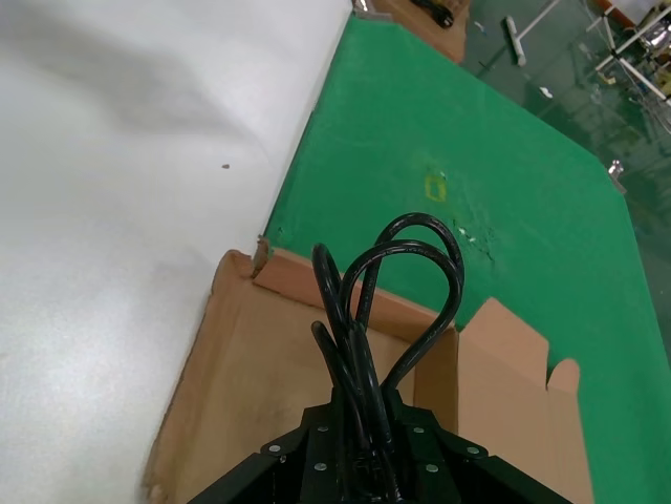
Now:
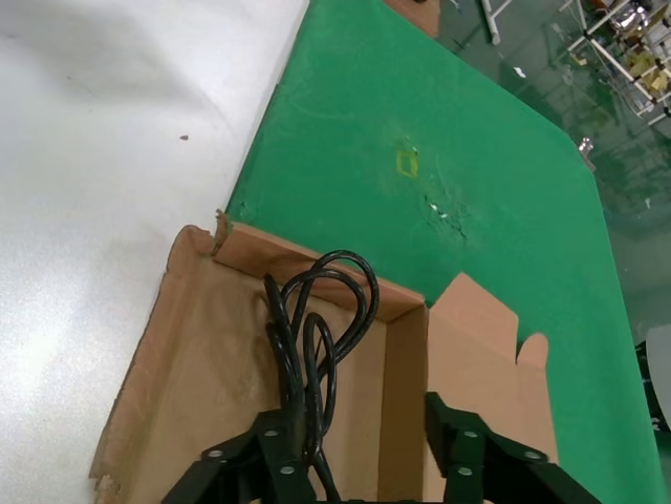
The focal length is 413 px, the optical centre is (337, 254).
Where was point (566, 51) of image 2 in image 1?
[594, 71]
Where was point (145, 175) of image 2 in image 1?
[190, 202]
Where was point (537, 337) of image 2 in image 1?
[567, 363]
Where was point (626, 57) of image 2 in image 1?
[657, 75]
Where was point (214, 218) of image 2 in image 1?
[255, 243]
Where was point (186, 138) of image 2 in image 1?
[227, 166]
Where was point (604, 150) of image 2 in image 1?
[635, 169]
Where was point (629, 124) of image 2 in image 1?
[661, 142]
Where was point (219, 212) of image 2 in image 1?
[260, 237]
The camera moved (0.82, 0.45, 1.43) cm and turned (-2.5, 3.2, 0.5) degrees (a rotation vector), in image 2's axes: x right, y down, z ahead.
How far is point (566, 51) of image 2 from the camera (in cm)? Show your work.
Same point in image 1: (594, 71)
Lens distortion: small
With the camera's turn undone = (594, 71) rotated by (2.5, -3.2, -0.5) degrees = (566, 53)
Shift in y = 53 − 51 = 2 px, too small to triangulate
Depth ≈ 365.4 cm
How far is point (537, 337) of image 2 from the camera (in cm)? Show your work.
Same point in image 1: (567, 363)
Lens distortion: small
With the camera's turn undone = (567, 363) rotated by (2.5, -3.2, -0.5) degrees = (536, 339)
Shift in y = 339 − 337 = 2 px, too small to triangulate
Depth ≈ 46.7 cm
